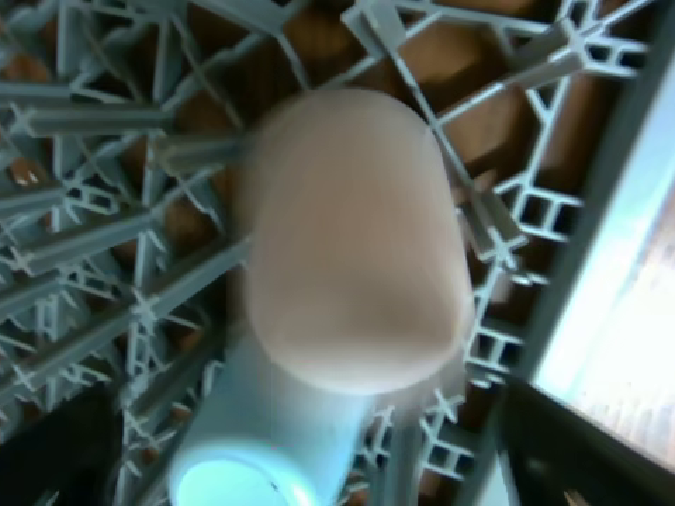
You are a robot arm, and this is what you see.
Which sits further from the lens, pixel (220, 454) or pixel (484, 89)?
pixel (484, 89)
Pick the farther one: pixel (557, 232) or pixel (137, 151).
pixel (137, 151)
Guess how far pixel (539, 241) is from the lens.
approximately 20.4 cm
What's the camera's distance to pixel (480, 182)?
approximately 20.3 cm
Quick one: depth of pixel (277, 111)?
approximately 21.1 cm
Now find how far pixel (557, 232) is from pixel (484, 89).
approximately 6.7 cm
